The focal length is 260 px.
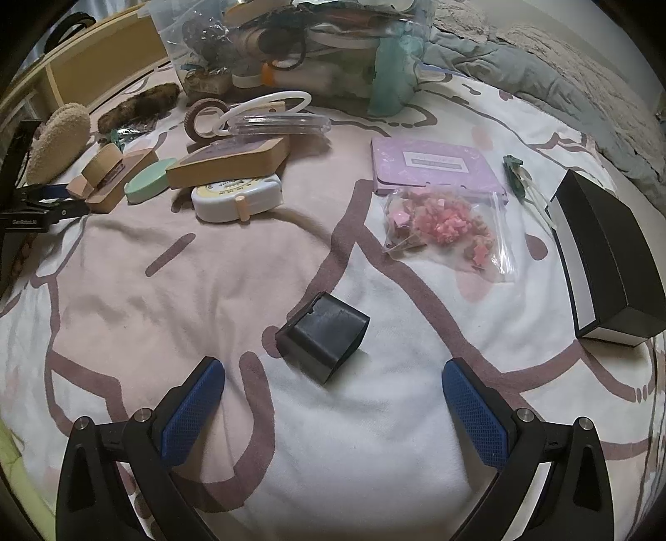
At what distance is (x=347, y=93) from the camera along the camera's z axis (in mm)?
215

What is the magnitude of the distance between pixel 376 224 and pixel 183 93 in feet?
1.398

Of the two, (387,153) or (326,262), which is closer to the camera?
(326,262)

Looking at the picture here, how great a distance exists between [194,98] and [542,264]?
1.509 feet

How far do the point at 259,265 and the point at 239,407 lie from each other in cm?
6.6

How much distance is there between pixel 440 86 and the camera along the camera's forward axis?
270 mm

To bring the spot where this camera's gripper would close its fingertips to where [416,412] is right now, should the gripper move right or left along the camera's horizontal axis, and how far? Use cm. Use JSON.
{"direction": "right", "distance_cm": 3.1}

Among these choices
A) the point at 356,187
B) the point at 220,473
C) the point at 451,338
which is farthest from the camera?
the point at 356,187

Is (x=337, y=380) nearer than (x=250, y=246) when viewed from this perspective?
Yes

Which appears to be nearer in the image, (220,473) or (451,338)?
(220,473)

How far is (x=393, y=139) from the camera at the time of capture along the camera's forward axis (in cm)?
17.6

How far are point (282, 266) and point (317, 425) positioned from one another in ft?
0.238

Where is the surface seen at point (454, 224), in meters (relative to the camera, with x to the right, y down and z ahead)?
(0.064, -0.033, 0.124)

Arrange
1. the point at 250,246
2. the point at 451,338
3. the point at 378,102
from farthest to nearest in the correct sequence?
the point at 378,102, the point at 250,246, the point at 451,338

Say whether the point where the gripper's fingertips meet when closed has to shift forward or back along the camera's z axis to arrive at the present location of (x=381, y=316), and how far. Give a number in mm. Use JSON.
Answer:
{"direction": "back", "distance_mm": 19}

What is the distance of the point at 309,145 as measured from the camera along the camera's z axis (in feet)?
0.575

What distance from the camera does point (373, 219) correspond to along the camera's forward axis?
0.448 feet

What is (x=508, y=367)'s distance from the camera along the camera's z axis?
3.79 inches

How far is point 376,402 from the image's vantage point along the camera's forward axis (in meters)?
0.092

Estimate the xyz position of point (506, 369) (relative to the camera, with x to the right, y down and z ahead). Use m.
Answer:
(0.080, 0.039, 0.096)

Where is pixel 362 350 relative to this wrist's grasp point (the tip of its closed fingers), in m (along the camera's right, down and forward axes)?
(0.010, -0.010, -0.027)

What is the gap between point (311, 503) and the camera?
69 millimetres

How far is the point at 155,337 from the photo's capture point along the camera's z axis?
0.099m

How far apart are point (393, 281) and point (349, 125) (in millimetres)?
167

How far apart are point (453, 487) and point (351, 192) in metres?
0.161

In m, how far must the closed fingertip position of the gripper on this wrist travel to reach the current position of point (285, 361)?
0.037

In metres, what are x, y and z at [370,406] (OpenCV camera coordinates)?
(0.014, 0.046, 0.091)
